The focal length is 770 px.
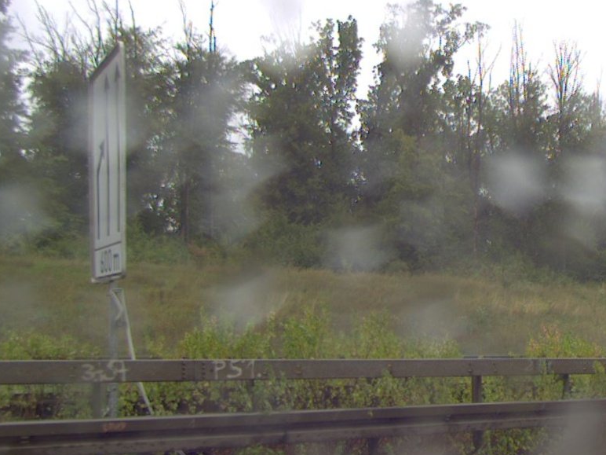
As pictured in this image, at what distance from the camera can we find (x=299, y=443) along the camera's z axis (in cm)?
766

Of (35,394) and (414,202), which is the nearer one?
(35,394)

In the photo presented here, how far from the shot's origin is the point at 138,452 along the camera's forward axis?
6.80 metres

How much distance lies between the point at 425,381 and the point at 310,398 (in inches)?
51.0

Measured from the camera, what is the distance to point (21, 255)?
36451 mm

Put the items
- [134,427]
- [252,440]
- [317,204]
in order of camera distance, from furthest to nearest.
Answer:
[317,204]
[252,440]
[134,427]

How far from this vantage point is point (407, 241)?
2272 inches

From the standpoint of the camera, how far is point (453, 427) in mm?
7915

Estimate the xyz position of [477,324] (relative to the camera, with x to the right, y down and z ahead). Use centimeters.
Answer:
(910, 475, 3922)

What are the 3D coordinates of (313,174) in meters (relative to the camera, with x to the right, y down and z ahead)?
(1.21, -4.82, 75.82)

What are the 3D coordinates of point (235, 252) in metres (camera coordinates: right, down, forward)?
(-3.62, 1.39, 43.32)

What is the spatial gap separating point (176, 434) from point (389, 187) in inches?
2457

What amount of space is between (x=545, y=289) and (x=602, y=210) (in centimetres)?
3251

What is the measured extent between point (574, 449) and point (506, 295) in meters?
37.2

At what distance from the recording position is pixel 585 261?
67235 millimetres

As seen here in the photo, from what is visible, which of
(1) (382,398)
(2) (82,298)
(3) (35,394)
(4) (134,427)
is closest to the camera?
(4) (134,427)

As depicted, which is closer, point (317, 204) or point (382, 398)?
point (382, 398)

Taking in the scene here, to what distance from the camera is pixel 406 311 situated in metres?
39.0

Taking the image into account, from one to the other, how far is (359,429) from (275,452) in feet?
2.68

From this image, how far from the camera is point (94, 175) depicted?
781 cm

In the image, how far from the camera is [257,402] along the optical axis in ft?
22.8

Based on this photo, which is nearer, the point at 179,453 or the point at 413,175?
the point at 179,453

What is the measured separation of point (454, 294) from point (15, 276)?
73.3ft
